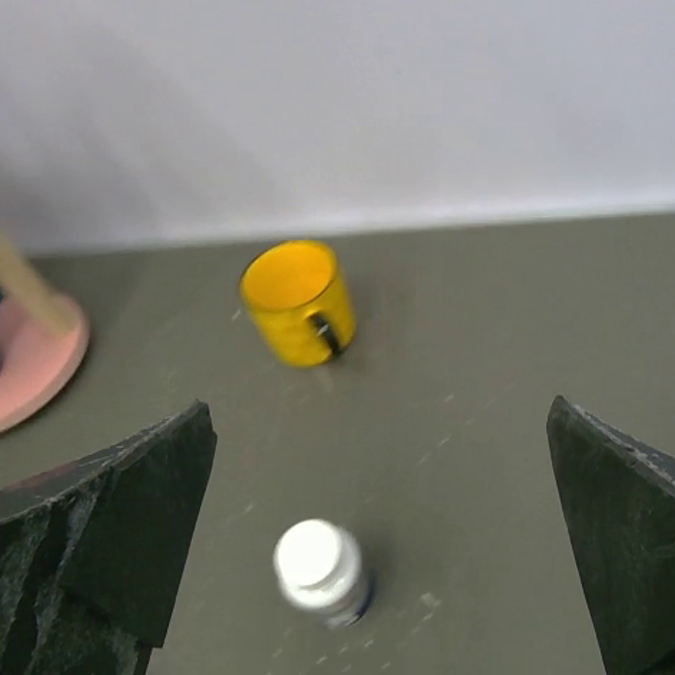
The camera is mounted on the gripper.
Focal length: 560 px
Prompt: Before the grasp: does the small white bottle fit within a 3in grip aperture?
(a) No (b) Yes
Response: b

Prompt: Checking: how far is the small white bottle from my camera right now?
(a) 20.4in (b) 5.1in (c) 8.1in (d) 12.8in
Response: d

